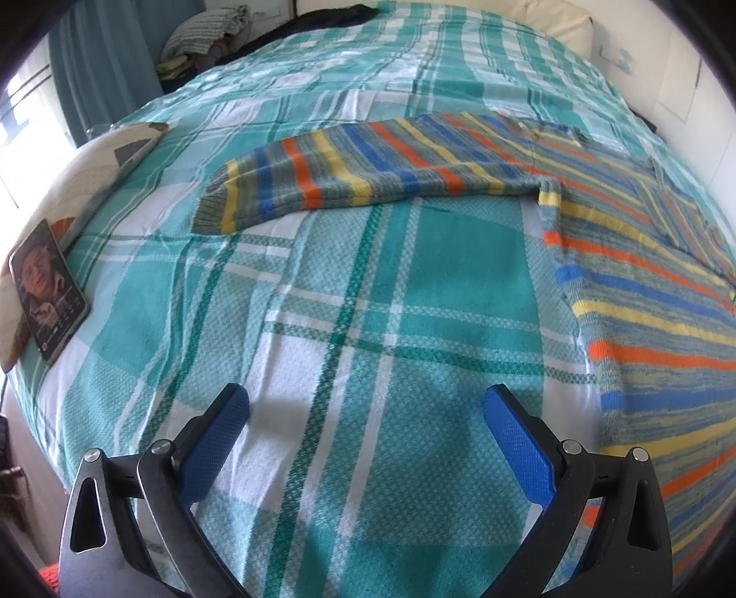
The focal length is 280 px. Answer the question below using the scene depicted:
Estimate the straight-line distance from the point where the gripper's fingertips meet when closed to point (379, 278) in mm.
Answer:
48

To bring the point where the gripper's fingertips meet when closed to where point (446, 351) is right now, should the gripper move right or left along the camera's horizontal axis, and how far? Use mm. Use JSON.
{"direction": "right", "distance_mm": 34}

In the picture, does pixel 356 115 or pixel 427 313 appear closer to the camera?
pixel 427 313

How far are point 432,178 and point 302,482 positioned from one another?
6.73 inches

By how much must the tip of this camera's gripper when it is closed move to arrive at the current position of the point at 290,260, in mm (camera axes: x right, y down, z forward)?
(-37, -58, 10)

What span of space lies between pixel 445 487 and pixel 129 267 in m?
0.227

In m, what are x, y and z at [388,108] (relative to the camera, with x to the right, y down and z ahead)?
(0.024, -0.195, 0.232)

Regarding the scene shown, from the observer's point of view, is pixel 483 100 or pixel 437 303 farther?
pixel 483 100

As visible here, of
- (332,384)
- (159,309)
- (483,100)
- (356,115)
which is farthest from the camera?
(483,100)

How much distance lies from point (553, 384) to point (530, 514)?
0.058 meters

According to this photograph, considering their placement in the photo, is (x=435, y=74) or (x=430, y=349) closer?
(x=430, y=349)

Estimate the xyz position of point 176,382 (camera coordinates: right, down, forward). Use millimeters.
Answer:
(-88, 36, 109)

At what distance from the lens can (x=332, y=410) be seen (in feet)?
0.340

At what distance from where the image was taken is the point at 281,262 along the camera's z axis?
0.461 feet

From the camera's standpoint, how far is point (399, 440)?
9.7 cm

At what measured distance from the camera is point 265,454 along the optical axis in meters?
0.094

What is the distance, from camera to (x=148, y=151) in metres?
0.250

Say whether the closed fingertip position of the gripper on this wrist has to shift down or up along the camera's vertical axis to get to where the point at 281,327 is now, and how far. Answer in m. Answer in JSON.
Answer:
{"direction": "up", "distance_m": 0.025}

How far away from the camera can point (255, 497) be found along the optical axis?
8.4 cm

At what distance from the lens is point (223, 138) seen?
9.02 inches

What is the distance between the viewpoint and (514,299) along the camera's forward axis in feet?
0.412

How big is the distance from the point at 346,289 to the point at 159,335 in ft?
0.337

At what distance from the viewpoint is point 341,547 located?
0.247 ft

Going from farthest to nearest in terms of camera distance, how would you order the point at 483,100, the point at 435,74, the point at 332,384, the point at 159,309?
the point at 435,74, the point at 483,100, the point at 159,309, the point at 332,384

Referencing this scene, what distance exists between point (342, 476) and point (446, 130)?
25.7 cm

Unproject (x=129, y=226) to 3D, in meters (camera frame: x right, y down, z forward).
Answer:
(-0.204, -0.068, 0.177)

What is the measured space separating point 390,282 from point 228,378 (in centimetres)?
8.5
